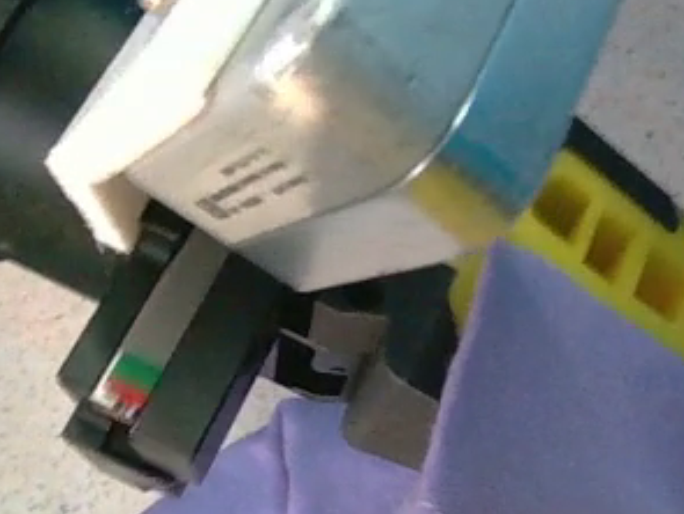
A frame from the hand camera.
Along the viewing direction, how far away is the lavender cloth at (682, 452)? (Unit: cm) 13.9 centimetres.
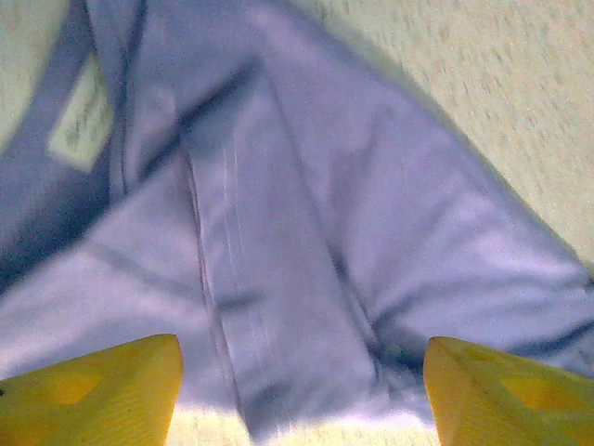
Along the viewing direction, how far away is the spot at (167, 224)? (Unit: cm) 16.2 centimetres.
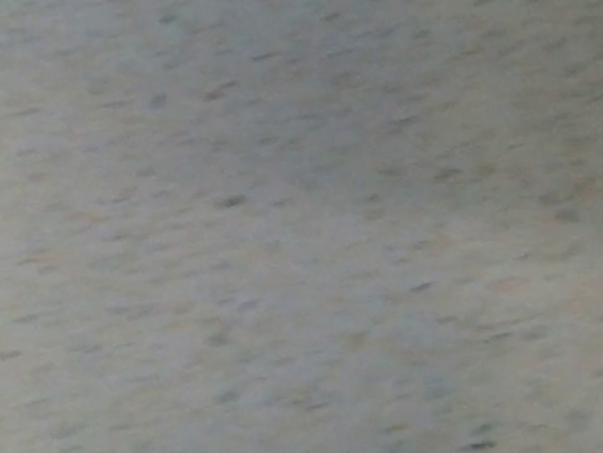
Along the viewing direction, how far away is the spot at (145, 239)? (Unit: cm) 23.3 centimetres.
